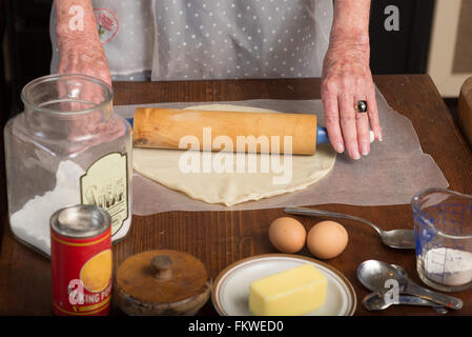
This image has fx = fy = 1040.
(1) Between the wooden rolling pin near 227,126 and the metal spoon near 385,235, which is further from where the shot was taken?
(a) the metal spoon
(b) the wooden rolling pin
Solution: (b)
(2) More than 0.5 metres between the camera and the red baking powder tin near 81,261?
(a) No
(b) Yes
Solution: (b)
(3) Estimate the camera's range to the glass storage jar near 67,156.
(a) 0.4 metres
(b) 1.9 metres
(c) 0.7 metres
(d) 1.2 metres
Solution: (d)
